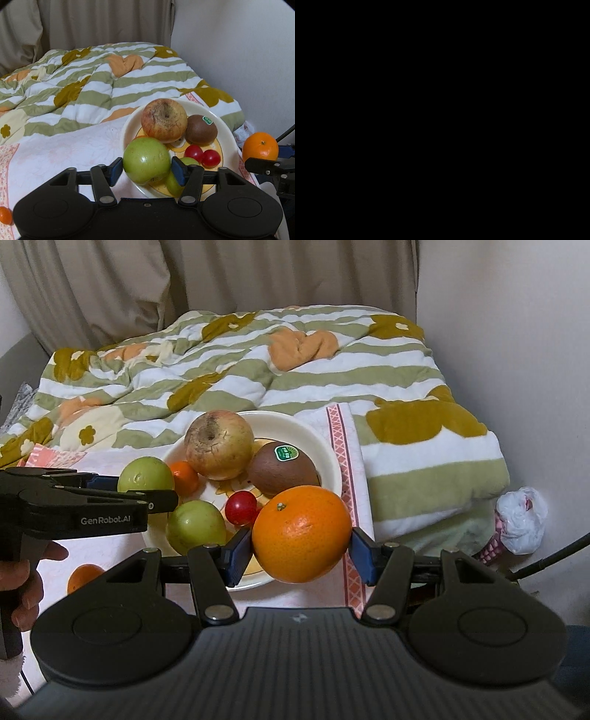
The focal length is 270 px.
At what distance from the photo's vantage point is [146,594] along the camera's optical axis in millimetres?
57

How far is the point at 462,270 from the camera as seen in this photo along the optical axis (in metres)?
0.586

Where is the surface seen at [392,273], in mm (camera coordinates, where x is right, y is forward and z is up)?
(448, 1015, 917)

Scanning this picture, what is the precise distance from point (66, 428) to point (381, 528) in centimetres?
100.8

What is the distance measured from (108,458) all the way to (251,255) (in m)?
1.142

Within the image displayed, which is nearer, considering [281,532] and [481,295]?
[281,532]

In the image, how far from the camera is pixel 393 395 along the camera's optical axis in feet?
2.067

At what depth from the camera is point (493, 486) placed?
1.247ft

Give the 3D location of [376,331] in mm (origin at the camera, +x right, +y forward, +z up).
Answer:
(268, 834, 461)

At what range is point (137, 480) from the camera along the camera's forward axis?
0.681 ft

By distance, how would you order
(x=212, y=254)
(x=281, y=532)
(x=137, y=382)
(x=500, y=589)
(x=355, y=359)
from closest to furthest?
(x=500, y=589) < (x=281, y=532) < (x=355, y=359) < (x=137, y=382) < (x=212, y=254)

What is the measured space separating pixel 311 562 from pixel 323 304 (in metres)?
1.374

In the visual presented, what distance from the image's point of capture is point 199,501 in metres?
0.229

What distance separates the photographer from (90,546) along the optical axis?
26.0cm

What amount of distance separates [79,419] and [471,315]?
4.314ft

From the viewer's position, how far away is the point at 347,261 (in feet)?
3.314

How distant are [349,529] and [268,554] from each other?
1.59 inches

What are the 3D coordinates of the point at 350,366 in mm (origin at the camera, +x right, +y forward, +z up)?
(143, 728, 280)

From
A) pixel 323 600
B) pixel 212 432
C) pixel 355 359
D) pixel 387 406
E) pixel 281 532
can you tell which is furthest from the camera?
pixel 355 359

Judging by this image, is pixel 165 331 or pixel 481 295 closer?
pixel 481 295

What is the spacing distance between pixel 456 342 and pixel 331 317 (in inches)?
18.85

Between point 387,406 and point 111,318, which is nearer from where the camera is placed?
point 387,406

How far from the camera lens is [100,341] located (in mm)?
1110
